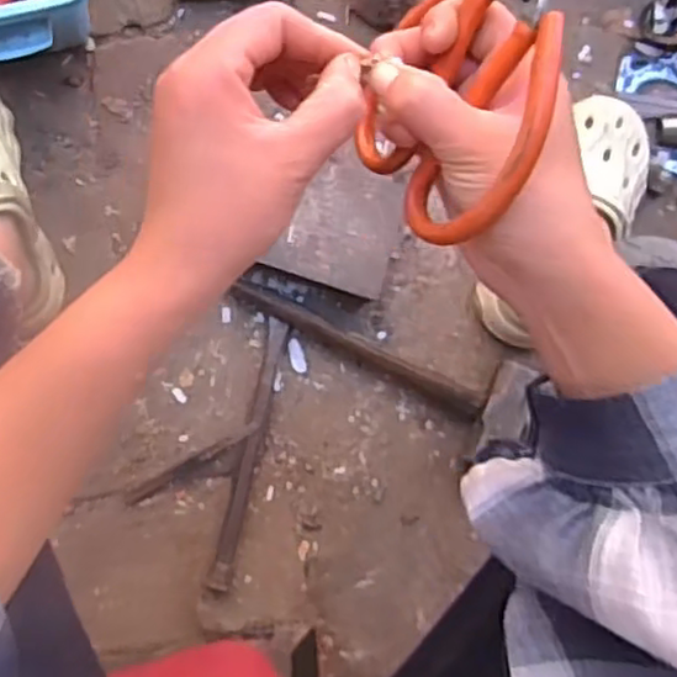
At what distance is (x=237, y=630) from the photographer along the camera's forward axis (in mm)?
837

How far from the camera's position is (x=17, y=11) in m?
0.678

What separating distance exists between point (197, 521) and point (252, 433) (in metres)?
0.101

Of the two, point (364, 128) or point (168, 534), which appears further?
point (168, 534)

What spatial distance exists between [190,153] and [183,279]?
0.048 m

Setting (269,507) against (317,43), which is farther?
(269,507)

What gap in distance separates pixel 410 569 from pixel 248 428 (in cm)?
20.8

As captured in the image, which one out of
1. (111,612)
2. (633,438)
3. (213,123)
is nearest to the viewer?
(213,123)

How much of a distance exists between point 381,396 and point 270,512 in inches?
6.36

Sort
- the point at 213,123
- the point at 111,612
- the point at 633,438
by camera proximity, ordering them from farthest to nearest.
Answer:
the point at 111,612 > the point at 633,438 > the point at 213,123

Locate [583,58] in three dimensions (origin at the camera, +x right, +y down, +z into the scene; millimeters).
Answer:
(256, -297, 873)

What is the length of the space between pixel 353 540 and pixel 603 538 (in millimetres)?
528

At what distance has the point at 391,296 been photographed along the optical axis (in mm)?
863

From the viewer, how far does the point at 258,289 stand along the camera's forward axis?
83.7cm

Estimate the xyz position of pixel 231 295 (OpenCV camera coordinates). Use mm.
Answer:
(-111, -44, 827)

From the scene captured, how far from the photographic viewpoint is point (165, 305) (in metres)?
0.304

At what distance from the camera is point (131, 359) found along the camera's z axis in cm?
30.8

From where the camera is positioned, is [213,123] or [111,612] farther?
[111,612]

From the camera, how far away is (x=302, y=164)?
30.7cm

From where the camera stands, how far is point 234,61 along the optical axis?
291mm

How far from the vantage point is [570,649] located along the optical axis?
0.421 m

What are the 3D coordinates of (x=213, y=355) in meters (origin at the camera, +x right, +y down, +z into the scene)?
(-0.128, 0.017, 0.827)

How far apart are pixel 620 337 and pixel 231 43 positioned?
18.8cm
